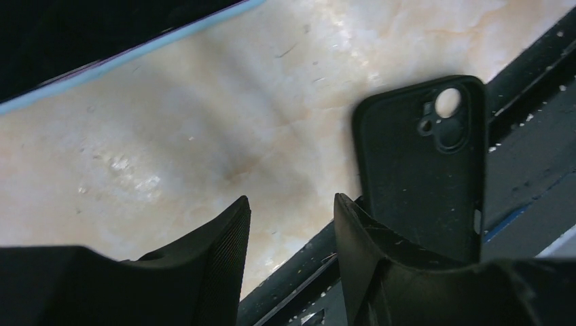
Does the black phone case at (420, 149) appear on the left or right relative to the tool tip?
Right, that's it.
tcp to the black phone case along the approach axis, how far
Around 3.3 centimeters forward.
